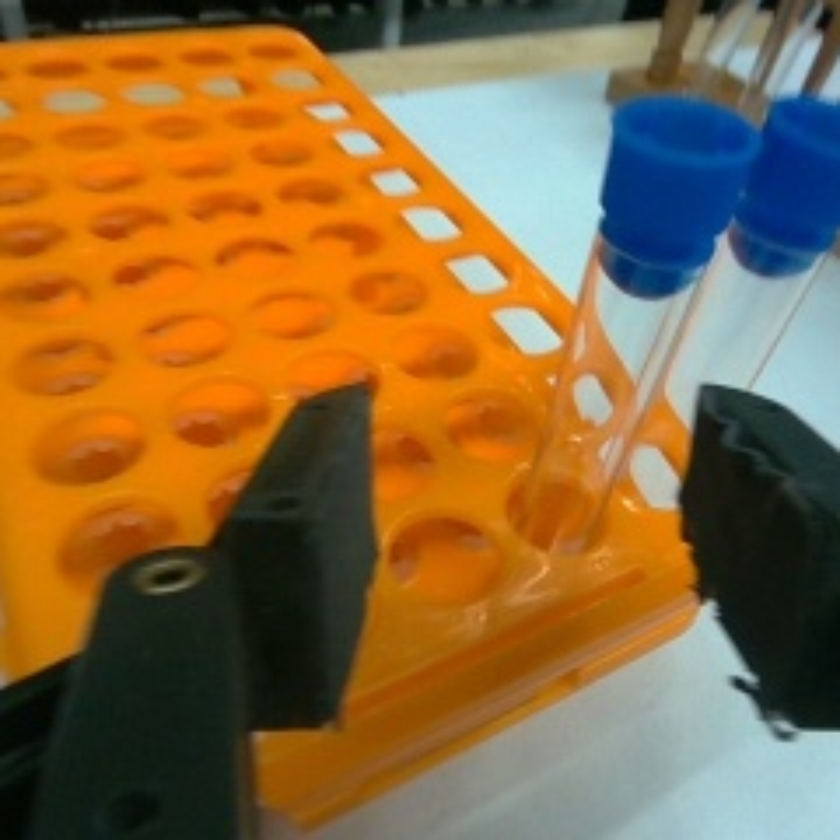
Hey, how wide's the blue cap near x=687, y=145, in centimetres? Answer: 1.5
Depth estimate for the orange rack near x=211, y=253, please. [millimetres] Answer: 173
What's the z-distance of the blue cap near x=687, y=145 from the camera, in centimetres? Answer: 8.6
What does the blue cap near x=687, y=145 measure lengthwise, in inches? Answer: 0.9
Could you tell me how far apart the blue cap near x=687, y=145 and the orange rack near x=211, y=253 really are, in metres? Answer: 0.120
